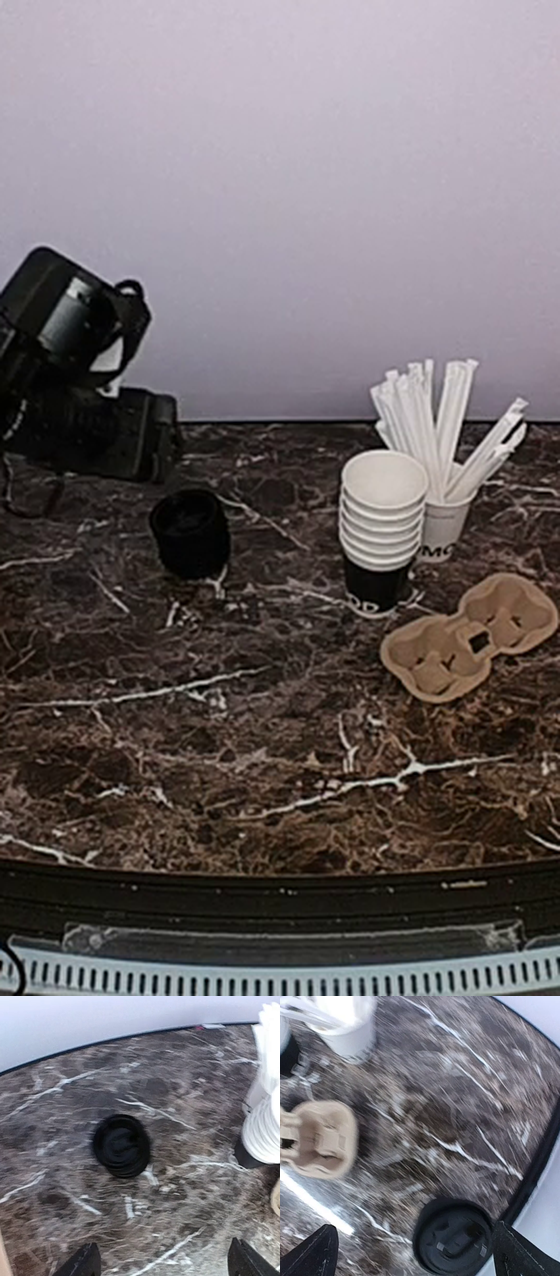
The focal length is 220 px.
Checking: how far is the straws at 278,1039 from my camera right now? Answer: 0.271 m from the camera.
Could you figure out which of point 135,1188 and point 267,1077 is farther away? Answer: My answer is point 135,1188.
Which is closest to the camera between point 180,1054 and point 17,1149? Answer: That's point 17,1149.
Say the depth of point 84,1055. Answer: 0.506 m from the camera.
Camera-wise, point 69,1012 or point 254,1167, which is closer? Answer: Point 254,1167 is nearer.
